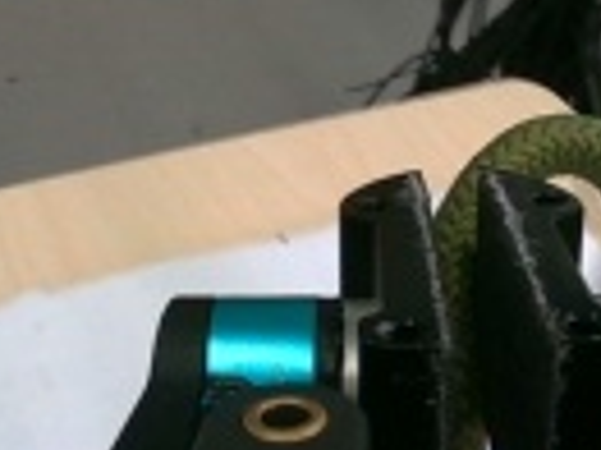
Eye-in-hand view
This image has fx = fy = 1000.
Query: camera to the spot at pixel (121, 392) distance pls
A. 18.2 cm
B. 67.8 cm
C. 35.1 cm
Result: C
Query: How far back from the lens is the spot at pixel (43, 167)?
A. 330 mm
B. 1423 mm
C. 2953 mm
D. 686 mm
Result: B
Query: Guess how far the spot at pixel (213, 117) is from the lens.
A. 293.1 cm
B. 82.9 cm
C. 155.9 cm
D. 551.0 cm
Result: C
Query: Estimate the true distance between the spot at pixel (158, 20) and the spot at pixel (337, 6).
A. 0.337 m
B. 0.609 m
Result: A
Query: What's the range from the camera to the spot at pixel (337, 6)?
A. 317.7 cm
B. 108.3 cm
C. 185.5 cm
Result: C
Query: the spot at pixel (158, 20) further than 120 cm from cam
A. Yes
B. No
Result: A
